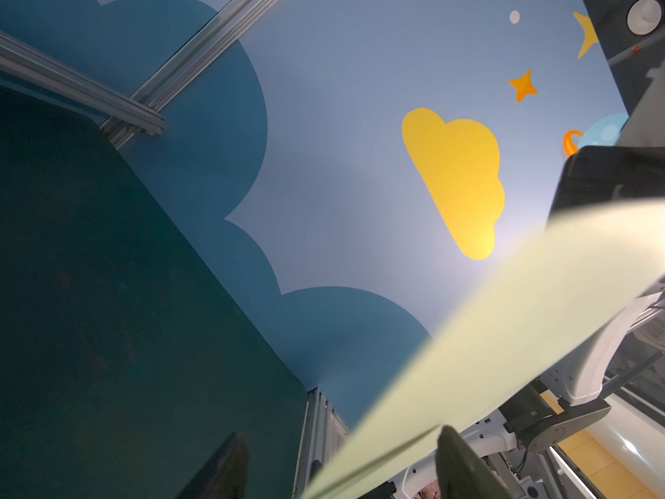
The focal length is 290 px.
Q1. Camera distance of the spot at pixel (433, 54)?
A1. The spot at pixel (433, 54) sits about 55.0 centimetres away.

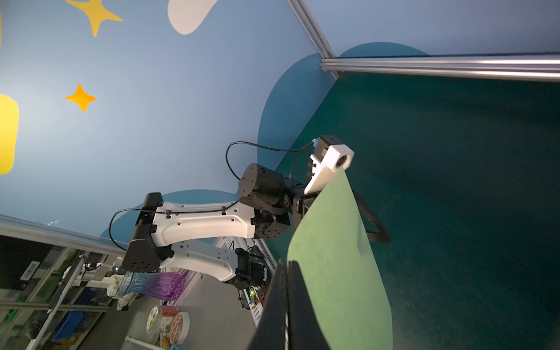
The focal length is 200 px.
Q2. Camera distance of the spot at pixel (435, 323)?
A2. The spot at pixel (435, 323) sits about 35.5 centimetres away.

